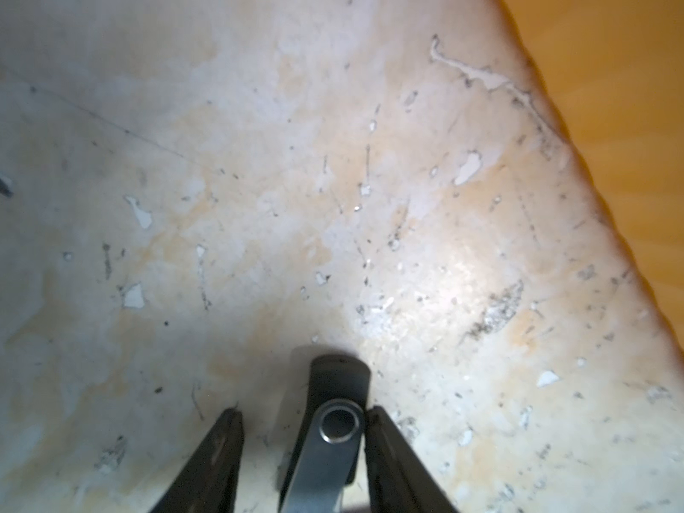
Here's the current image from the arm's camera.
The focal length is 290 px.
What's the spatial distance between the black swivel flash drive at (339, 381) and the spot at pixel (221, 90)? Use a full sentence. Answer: A string stretched from the black swivel flash drive at (339, 381) to the spot at pixel (221, 90) would measure 86 mm.
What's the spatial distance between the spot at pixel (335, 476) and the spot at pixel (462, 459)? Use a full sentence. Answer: A string stretched from the spot at pixel (335, 476) to the spot at pixel (462, 459) would measure 53 mm.
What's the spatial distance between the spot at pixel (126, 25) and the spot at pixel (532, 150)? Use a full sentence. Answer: A string stretched from the spot at pixel (126, 25) to the spot at pixel (532, 150) would measure 123 mm.
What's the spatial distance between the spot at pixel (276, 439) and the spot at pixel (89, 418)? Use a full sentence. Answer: A string stretched from the spot at pixel (276, 439) to the spot at pixel (89, 418) would measure 60 mm.
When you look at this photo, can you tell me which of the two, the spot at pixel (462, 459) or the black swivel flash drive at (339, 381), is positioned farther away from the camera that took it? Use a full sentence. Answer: Of the spot at pixel (462, 459) and the black swivel flash drive at (339, 381), the more remote from the camera is the spot at pixel (462, 459).
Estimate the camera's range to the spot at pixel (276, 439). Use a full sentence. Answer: The camera's distance to the spot at pixel (276, 439) comes out to 95 mm.
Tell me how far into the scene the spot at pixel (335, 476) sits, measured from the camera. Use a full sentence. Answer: In camera coordinates, the spot at pixel (335, 476) has a depth of 85 mm.
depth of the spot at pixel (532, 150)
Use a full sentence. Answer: Seen from the camera, the spot at pixel (532, 150) lies at a depth of 97 mm.
